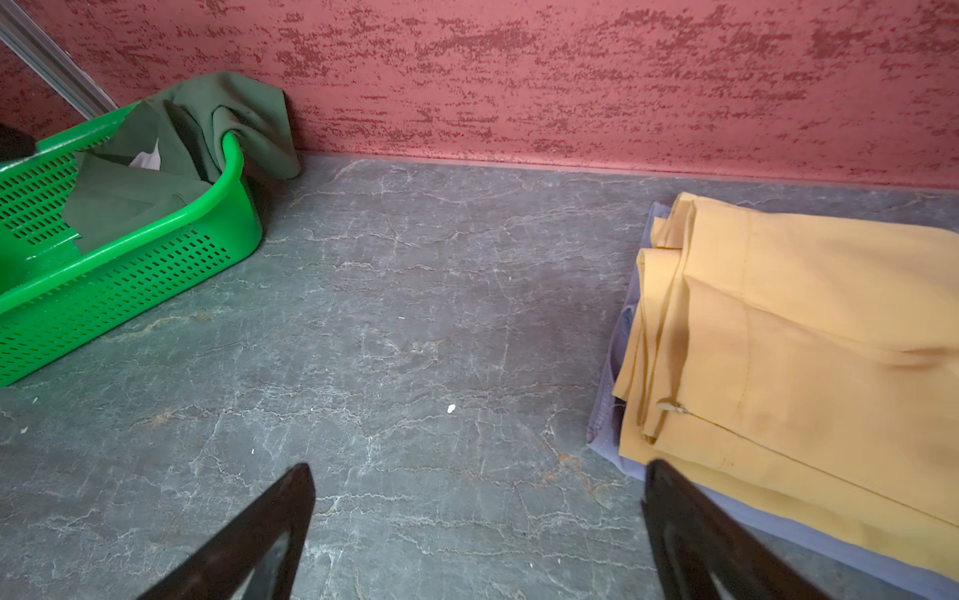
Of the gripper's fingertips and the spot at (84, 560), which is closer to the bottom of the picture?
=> the spot at (84, 560)
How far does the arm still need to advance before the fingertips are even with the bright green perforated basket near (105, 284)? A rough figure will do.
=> 23 cm
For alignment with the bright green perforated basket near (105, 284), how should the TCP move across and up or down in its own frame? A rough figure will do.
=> 36 cm to the left, 5 cm down
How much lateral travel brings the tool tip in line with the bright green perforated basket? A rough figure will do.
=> 36 cm to the left
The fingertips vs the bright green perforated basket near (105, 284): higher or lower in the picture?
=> lower
